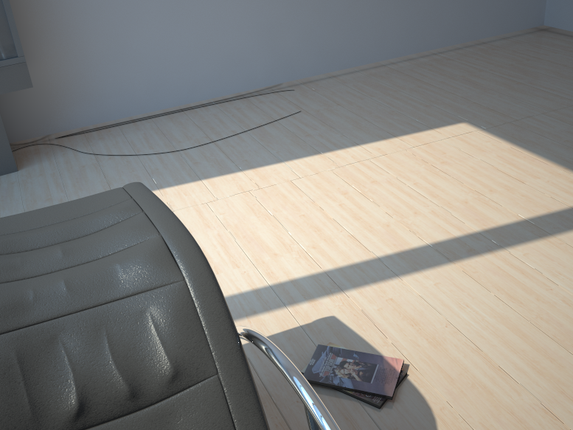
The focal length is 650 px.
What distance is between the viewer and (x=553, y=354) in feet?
7.49

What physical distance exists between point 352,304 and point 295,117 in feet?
7.35

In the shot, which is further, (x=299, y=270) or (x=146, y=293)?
(x=299, y=270)

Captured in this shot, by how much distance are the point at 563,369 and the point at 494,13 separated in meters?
4.26

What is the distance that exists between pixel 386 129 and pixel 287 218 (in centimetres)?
128

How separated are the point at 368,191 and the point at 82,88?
90.6 inches

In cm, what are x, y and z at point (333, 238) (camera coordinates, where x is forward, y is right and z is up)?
(309, 22, -11)

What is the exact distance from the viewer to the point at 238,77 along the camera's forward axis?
503cm

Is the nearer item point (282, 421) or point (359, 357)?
point (282, 421)

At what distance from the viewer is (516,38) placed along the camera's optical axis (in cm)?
586

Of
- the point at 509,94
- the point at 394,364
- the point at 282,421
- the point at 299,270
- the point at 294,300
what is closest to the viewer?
the point at 282,421

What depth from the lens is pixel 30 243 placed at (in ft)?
6.11

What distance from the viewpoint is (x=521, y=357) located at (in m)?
2.28

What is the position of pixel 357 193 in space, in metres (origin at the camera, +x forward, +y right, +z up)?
(3.48, 0.37, 0.11)

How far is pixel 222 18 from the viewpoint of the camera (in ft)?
15.7

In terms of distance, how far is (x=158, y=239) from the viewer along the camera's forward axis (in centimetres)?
177

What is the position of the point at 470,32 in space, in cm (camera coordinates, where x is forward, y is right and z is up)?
(573, 157, 156)

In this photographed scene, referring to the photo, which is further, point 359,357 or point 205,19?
point 205,19

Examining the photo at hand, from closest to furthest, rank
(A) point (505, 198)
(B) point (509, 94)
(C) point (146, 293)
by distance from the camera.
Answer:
(C) point (146, 293) < (A) point (505, 198) < (B) point (509, 94)

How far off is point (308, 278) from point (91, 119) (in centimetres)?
260

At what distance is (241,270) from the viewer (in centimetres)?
291

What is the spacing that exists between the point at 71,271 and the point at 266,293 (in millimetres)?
1151

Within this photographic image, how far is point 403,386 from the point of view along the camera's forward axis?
2.20 meters
